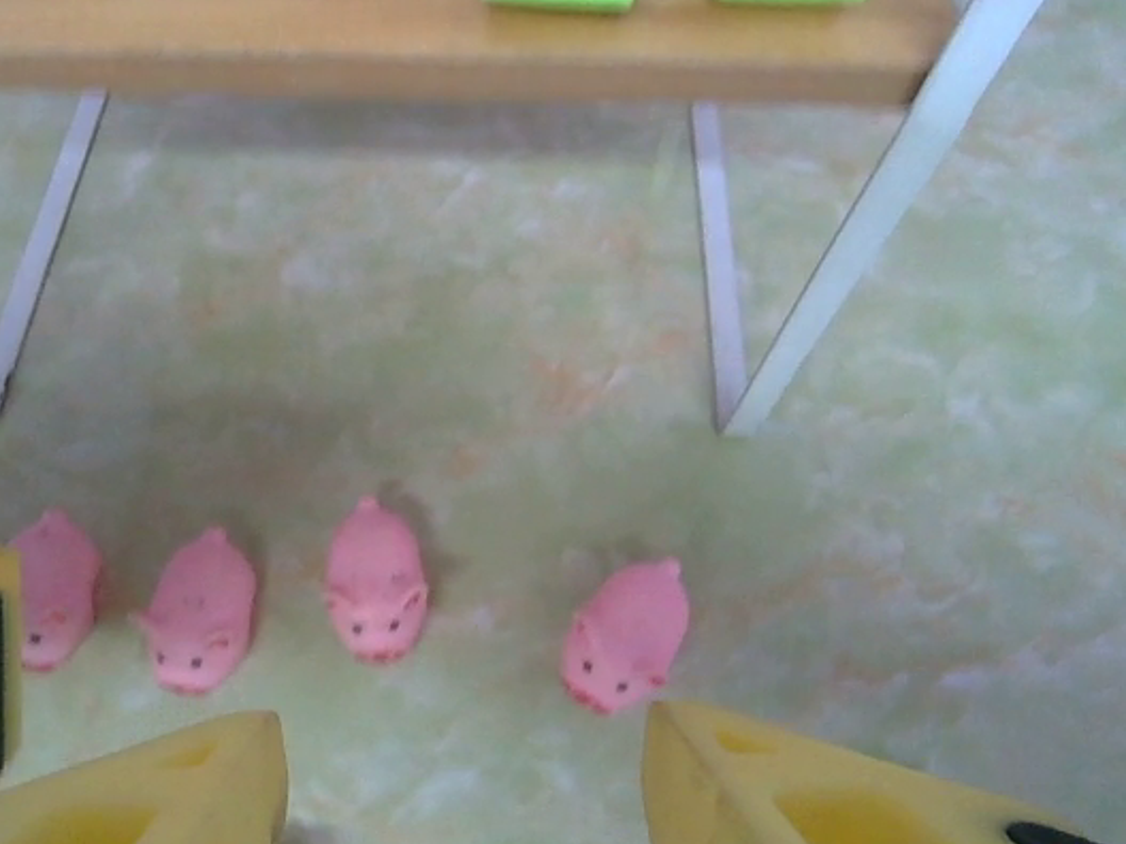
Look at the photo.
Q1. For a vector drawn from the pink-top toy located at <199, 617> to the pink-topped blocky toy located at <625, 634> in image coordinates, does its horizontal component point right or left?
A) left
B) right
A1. B) right

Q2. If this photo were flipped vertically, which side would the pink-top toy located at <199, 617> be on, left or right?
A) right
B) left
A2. B) left

